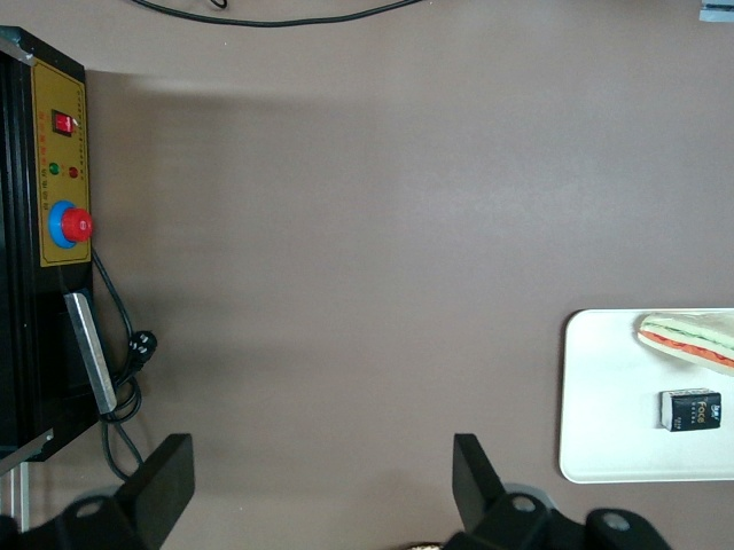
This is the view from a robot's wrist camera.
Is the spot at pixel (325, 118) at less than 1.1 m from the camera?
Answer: yes
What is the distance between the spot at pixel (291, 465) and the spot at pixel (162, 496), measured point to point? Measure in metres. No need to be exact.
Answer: 0.54 m
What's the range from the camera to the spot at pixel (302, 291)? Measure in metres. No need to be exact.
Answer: 0.59 m
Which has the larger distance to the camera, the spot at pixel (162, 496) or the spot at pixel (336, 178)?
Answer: the spot at pixel (336, 178)
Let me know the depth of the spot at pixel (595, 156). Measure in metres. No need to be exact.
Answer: 0.59 m
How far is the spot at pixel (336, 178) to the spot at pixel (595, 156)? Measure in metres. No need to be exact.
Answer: 0.34 m
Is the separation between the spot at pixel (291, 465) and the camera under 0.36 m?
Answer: no
